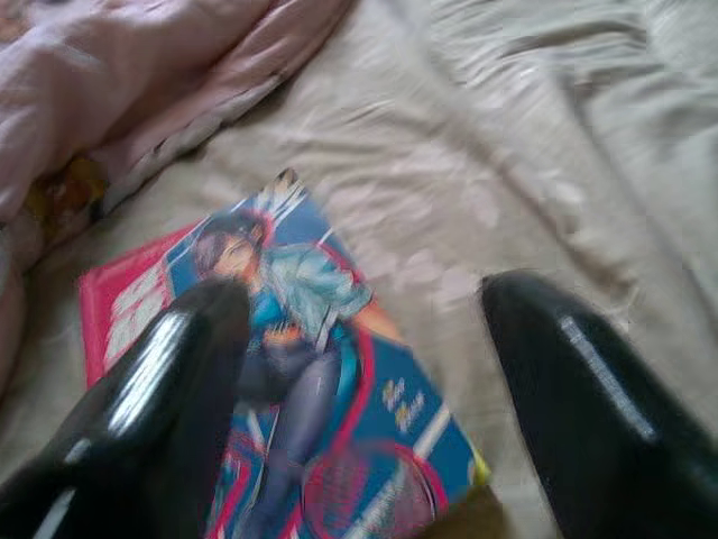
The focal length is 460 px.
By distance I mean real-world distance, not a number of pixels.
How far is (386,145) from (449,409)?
177 millimetres

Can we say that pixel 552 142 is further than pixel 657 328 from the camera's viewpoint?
Yes

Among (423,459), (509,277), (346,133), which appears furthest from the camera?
(346,133)

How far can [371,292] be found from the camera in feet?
0.70

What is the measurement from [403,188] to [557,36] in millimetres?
182

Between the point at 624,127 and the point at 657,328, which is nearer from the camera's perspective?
the point at 657,328

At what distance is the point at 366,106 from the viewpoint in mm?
320

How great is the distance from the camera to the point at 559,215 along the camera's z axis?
225 mm

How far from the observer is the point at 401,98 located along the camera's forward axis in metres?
0.32

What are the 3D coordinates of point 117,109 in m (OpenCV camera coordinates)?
(-0.172, -0.110, 0.315)

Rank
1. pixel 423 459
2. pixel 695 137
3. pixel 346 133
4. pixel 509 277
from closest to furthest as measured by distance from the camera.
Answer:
pixel 509 277 → pixel 423 459 → pixel 695 137 → pixel 346 133

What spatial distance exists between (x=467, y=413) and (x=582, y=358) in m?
0.12

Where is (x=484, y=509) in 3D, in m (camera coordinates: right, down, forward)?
(0.044, 0.086, 0.156)

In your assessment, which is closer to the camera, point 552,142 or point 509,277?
point 509,277

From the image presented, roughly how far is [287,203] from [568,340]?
0.717 feet

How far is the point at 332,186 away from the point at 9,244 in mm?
180

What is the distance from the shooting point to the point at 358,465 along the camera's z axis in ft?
0.54

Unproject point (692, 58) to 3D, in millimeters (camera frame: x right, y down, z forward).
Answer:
(212, -131, 282)

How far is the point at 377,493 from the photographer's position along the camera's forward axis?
0.16 m

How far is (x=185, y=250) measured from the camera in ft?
0.85

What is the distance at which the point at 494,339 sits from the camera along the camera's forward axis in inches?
3.90

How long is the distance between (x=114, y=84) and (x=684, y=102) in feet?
1.20

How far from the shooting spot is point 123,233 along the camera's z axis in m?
0.29
